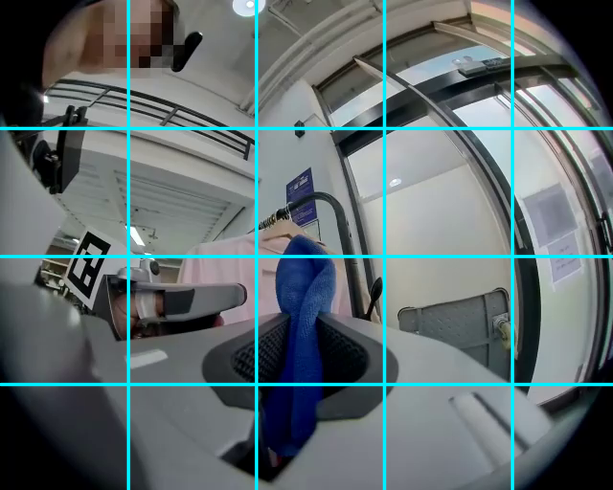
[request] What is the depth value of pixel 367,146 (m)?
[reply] 1.14
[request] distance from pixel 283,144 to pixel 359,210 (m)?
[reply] 1.20
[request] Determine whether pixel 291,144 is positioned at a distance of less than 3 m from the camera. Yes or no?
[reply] Yes.
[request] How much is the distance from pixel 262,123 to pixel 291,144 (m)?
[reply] 1.68
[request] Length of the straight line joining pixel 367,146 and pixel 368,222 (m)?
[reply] 0.75
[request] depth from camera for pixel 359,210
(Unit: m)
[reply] 1.03
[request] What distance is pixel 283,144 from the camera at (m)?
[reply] 1.47
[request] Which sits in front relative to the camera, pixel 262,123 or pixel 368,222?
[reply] pixel 368,222
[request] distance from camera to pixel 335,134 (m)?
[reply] 1.26
